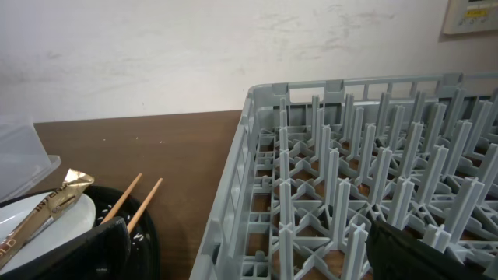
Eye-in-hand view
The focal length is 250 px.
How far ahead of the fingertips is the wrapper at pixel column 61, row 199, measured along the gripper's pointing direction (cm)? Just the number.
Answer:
20.3
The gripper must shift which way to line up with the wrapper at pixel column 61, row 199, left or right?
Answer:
left
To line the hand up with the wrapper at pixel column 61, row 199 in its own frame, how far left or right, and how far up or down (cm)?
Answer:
left by 25.5 / down by 14.6
